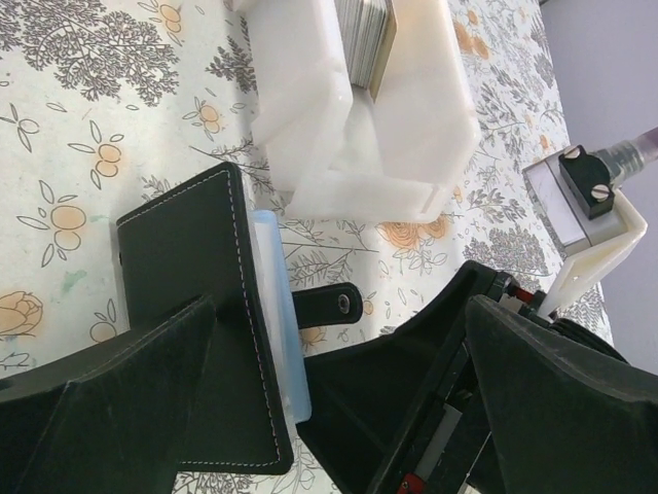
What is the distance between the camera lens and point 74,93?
20.6 cm

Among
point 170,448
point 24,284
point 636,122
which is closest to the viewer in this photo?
point 170,448

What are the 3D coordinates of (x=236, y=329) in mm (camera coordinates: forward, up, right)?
(145, -27, -30)

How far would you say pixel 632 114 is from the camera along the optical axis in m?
0.582

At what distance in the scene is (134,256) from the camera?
0.579 ft

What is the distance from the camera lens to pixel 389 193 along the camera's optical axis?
263mm

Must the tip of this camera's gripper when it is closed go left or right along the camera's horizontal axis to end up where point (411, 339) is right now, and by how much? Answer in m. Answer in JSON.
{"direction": "right", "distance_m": 0.026}

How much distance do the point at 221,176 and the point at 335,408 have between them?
0.341 ft

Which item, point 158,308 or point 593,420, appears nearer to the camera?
point 593,420

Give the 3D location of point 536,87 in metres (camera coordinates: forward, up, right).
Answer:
(0.566, 0.208, 0.272)

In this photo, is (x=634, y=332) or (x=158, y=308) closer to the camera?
(x=158, y=308)

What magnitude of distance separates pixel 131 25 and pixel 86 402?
216 millimetres

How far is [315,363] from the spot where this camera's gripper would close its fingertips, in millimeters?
54

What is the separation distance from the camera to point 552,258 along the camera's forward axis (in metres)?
0.470

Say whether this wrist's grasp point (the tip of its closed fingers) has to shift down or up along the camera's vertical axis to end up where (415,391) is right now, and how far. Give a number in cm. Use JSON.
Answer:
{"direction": "down", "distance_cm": 3.4}

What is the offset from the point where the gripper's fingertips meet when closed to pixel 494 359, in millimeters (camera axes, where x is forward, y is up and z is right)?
(-24, -12, 43)

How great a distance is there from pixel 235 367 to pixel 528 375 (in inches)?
3.56

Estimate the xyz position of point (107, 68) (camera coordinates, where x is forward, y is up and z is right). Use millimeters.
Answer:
(219, 86, -107)

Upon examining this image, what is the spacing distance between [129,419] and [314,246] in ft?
0.598

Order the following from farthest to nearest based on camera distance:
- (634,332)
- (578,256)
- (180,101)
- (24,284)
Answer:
(634,332) → (180,101) → (24,284) → (578,256)

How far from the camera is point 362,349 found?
0.179m

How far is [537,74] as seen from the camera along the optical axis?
1.905 ft

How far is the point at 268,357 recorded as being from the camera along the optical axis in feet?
0.464

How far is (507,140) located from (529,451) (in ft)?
1.415

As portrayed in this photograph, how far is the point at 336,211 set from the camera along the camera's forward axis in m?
0.244

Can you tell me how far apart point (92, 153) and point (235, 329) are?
0.390 ft
